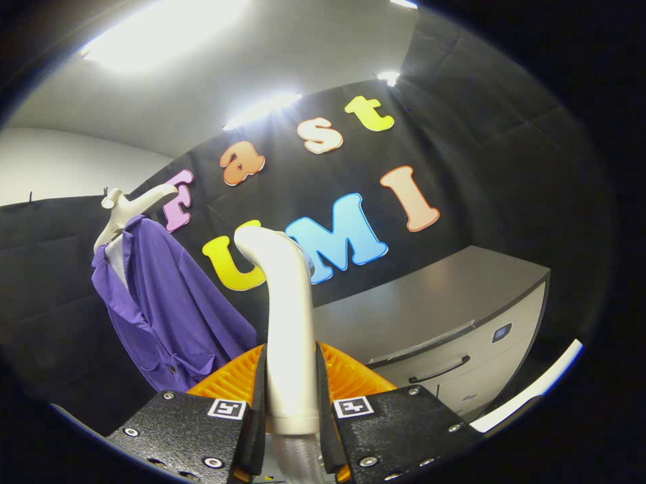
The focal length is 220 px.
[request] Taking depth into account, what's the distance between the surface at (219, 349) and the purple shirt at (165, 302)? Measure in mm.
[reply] 154
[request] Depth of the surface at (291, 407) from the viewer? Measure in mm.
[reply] 73
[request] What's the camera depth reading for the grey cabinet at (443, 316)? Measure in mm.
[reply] 316
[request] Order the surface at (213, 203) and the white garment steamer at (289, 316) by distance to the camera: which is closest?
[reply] white garment steamer at (289, 316)
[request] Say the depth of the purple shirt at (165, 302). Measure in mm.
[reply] 339
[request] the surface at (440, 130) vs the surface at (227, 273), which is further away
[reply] surface at (227, 273)
